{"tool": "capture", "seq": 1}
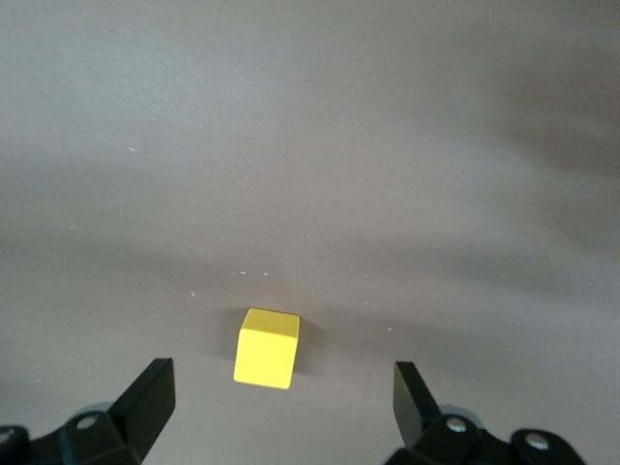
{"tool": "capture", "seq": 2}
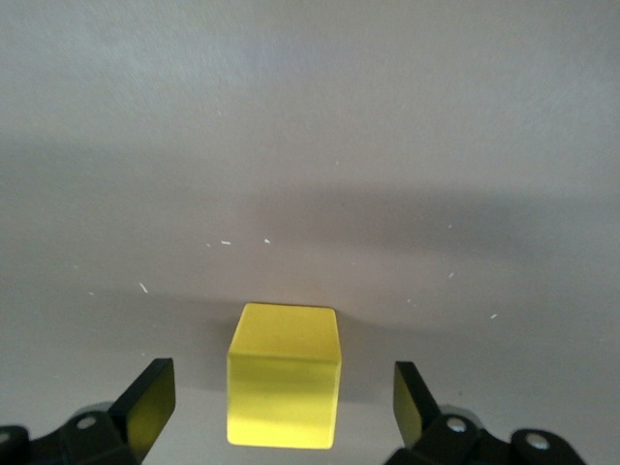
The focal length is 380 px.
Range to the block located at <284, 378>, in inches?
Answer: 6.5
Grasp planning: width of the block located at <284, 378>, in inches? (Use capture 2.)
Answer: 2.0
